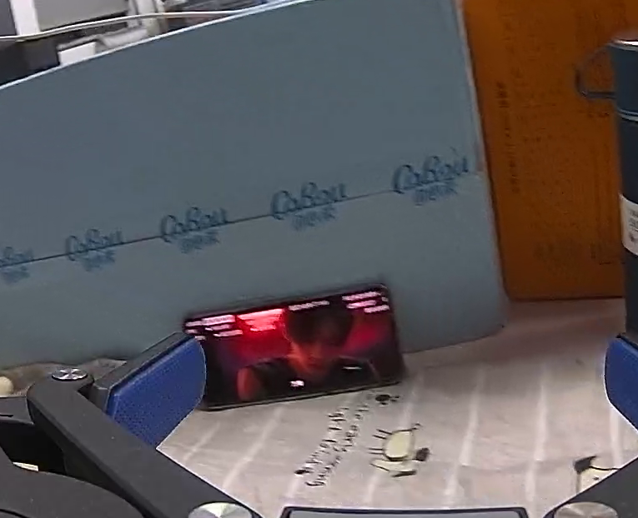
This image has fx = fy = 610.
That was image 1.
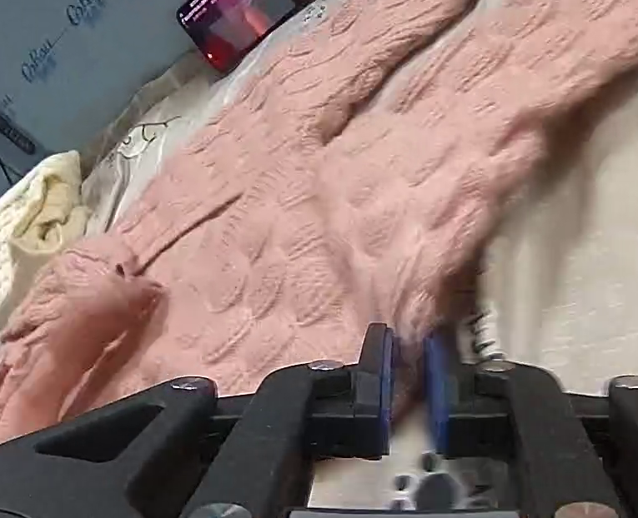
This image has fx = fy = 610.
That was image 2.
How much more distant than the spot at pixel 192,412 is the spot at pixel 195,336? It's 17.7cm farther away.
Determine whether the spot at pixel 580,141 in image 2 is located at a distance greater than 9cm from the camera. Yes
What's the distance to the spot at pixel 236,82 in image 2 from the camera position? The depth is 43.6cm.
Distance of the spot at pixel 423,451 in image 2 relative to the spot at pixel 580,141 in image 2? 10.3cm
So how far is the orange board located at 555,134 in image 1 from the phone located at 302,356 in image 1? My estimate is 25.4cm.
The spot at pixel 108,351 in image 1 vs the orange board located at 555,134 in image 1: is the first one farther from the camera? Yes
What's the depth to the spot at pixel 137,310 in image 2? 33.8cm, roughly.
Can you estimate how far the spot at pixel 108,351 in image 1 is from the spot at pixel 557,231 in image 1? Close to 38.7cm.
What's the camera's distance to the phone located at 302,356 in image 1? 46.5cm.
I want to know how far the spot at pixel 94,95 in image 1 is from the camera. About 41.7cm.
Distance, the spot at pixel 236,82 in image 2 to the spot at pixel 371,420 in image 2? About 38.2cm, straight-line.
